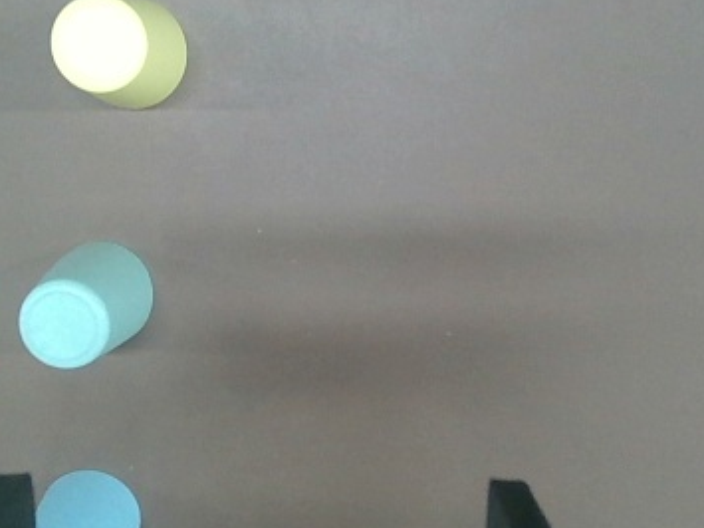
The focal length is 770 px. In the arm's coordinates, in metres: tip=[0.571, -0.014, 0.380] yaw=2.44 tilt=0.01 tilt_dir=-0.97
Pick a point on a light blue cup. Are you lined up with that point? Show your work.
Light blue cup: at (92, 302)
Spot straight below the gripper: (305, 240)
Gap right in the picture ~ -0.128 m
Gap up in the picture ~ -0.025 m
Picture right, in the arm's axes = (cos(yaw), sin(yaw)) = (cos(2.44), sin(2.44)) = (-0.764, 0.645)
Picture up, in the arm's axes = (-sin(yaw), cos(yaw)) = (-0.645, -0.764)
Move = gap right * picture right + gap up * picture up = -0.128 * (-0.764, 0.645) + (-0.025) * (-0.645, -0.764) = (0.114, -0.063) m
Target = tip + move = (0.571, -0.014) + (0.114, -0.063) = (0.685, -0.077) m
Length of the move = sqrt(0.114**2 + (-0.063)**2) = 0.130 m
Lined up (within 0.02 m)? 0.130 >= 0.02, so no
